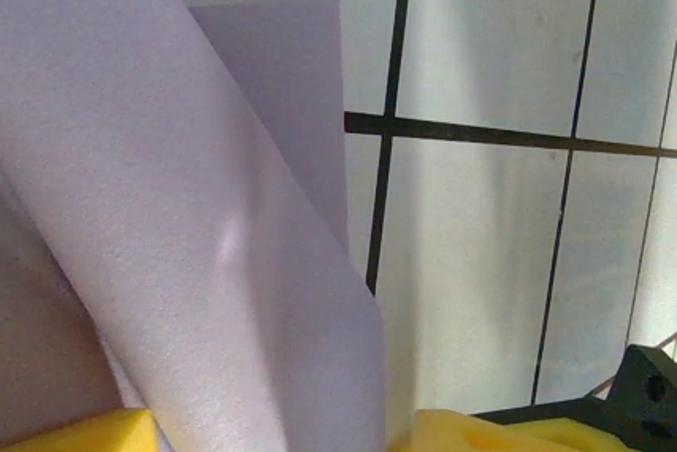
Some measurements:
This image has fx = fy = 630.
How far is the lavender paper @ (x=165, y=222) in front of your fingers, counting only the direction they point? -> about 9 millimeters
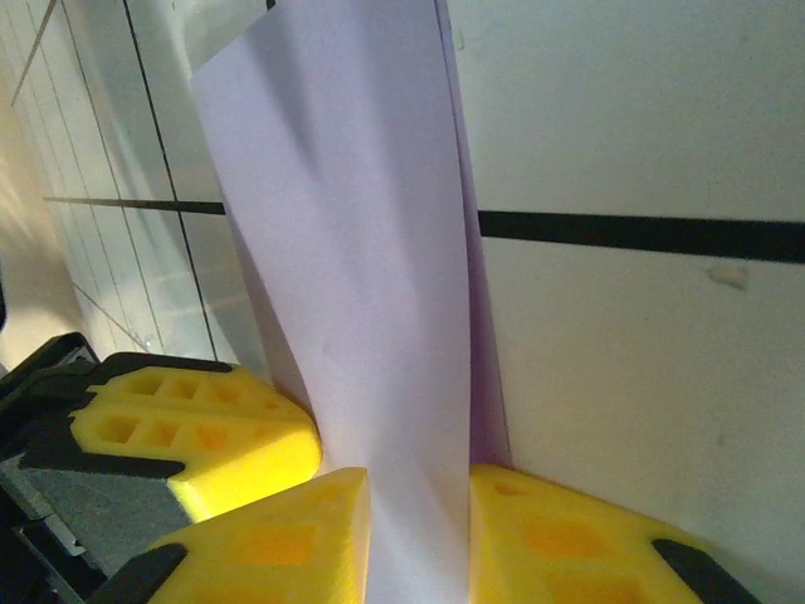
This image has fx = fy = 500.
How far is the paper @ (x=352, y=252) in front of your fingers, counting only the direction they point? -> about 31 millimeters
